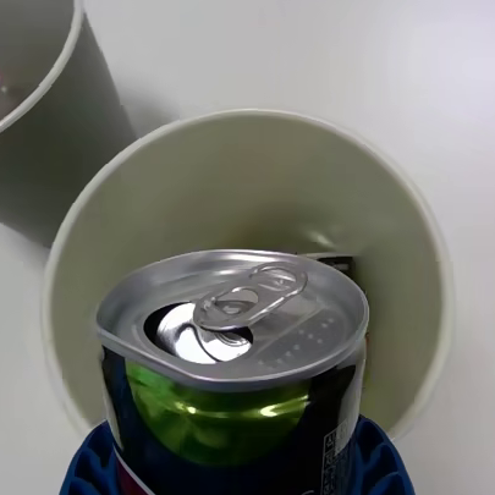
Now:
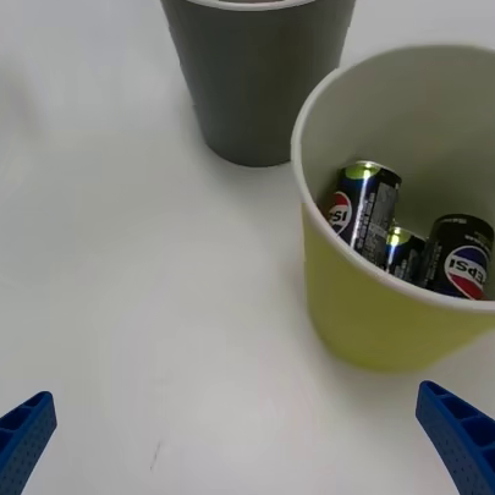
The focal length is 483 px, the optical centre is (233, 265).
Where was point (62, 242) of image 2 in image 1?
out of view
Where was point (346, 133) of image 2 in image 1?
[128, 249]
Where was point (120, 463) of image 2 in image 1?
out of view
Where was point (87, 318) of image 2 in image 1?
out of view
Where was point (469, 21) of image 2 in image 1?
out of view
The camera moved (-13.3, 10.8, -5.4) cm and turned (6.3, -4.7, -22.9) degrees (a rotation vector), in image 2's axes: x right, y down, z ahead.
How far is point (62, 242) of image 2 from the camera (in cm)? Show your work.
In image 1: out of view, so can't triangulate
Depth ~ 53.5 cm
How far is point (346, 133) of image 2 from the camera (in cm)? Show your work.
In image 1: (128, 249)
Lens distortion: small
With the camera's turn undone = (128, 249) rotated by (-6.3, 4.7, 22.9) degrees = (172, 269)
Parallax in x = 172 - 346 = -174 px
Pixels from centre = 172 - 233 = -61 px
Depth = (focal length * move right - pixels from centre * move ahead) / parallax = (483 * (-13.3) - (-61) * (-5.4)) / (-174) = (-6423.9 - 329.4) / (-174) = -6753.3 / (-174) = 38.8 cm
